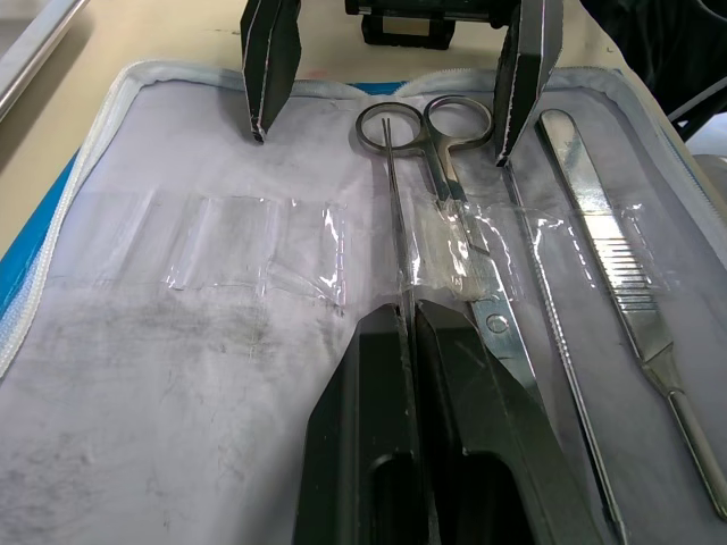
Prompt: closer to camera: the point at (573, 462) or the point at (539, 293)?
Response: The point at (573, 462).

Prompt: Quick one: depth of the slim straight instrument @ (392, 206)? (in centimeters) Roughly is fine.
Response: 13 cm.

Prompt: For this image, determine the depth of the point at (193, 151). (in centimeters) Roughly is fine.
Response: 15 cm.

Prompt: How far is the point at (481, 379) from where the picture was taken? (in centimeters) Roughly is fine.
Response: 7 cm.

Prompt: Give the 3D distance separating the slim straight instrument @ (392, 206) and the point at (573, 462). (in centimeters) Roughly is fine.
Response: 8 cm.

